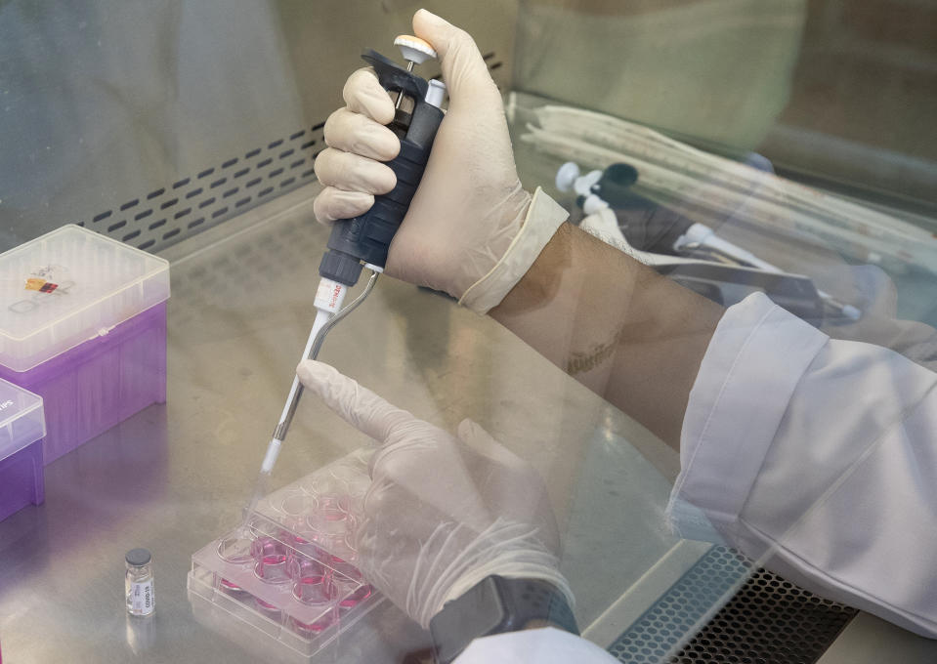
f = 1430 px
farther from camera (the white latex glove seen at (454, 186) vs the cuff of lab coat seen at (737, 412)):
white latex glove
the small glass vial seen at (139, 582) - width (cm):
1.5
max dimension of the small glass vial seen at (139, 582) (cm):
3.4
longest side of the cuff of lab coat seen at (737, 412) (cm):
11.8
